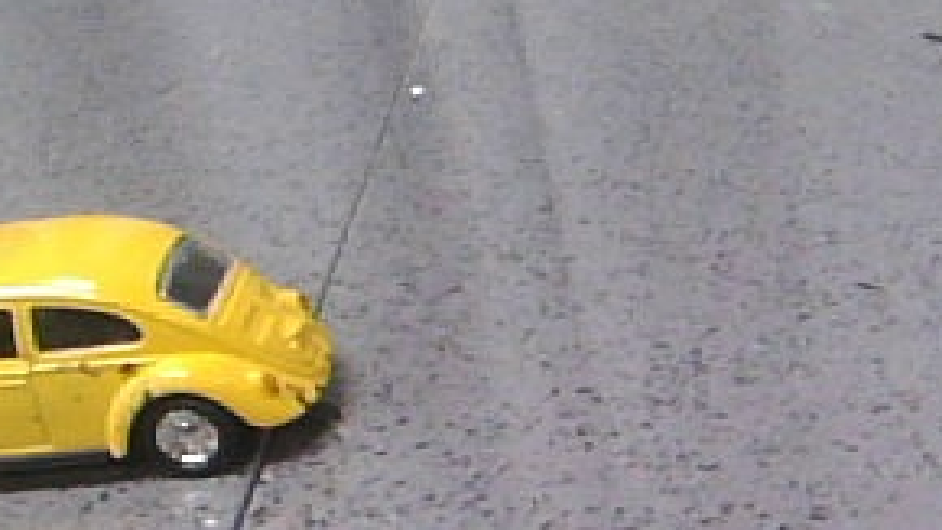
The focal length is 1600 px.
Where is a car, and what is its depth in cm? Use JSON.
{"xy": [43, 362], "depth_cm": 29.3}
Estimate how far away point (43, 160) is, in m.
0.460
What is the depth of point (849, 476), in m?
0.287
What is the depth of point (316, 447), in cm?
31.0
